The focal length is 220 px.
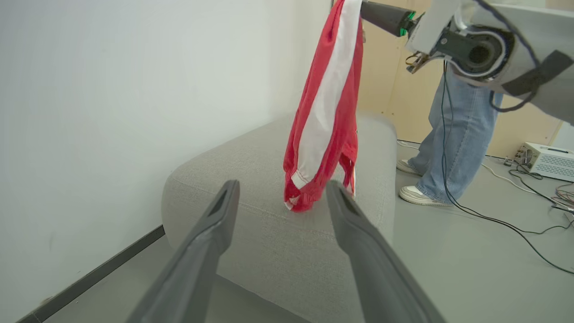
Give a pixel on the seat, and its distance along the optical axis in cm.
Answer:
[251, 179], 50.7 cm

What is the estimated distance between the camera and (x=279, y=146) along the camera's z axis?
659 millimetres

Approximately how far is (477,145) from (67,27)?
1329mm

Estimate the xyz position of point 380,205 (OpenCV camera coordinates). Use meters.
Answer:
(0.208, 0.074, 0.479)

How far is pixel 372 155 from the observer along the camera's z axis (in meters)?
0.685

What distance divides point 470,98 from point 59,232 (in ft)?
4.574

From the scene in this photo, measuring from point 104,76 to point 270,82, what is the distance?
0.848 metres

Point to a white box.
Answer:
(549,159)

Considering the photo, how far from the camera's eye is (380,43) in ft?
5.535

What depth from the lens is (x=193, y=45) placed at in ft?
2.432

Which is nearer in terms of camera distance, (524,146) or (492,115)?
(492,115)

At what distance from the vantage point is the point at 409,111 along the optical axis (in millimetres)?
1797

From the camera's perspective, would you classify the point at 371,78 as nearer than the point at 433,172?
No

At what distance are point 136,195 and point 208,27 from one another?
0.646m

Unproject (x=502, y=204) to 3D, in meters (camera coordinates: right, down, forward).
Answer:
(1.128, 0.173, 1.079)

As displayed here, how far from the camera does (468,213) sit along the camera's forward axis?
3.308 ft

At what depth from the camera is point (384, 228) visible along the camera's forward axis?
43.0cm

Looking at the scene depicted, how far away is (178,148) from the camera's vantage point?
80.1 cm

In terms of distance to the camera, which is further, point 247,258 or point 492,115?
point 492,115
